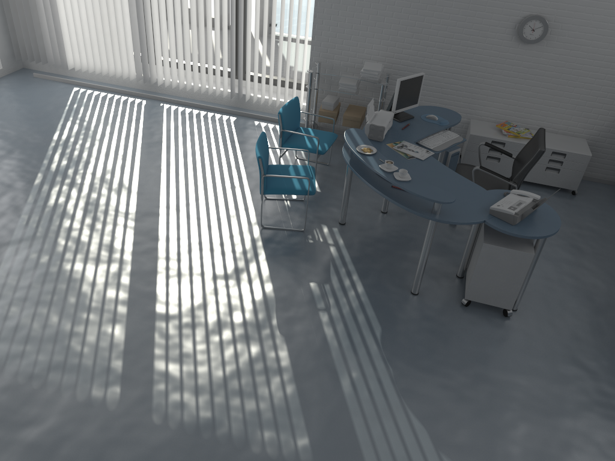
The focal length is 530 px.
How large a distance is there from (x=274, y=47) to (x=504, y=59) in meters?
2.60

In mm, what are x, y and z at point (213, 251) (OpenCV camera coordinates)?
(-780, 177, 4420)

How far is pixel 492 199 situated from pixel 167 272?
8.35 ft

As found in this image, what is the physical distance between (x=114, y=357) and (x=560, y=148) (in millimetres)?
4693

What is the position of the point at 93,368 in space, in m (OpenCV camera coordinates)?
(-1.35, 0.87, 3.36)

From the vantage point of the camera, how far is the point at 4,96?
261 inches

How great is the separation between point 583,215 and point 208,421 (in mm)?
4256

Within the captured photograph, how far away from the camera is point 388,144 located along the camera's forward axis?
15.1ft

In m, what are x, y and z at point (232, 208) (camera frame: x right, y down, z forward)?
(-0.70, -0.20, 4.97)

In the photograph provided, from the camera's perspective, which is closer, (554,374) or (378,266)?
(554,374)

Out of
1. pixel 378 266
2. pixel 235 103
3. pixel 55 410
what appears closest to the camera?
pixel 55 410

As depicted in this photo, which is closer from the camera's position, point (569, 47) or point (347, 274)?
point (347, 274)

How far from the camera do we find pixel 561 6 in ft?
17.1

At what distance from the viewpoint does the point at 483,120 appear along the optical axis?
237 inches

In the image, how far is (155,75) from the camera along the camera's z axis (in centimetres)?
695

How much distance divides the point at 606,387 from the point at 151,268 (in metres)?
3.37

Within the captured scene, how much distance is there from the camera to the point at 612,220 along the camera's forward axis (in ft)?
17.6

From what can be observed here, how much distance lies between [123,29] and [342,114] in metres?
3.01

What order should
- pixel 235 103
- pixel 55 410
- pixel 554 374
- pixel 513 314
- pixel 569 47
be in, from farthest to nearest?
pixel 235 103, pixel 569 47, pixel 513 314, pixel 554 374, pixel 55 410

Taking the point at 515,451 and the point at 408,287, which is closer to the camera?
the point at 515,451

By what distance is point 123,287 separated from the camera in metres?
3.98

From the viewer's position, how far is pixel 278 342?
3.66 m

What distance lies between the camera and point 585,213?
5.43 m
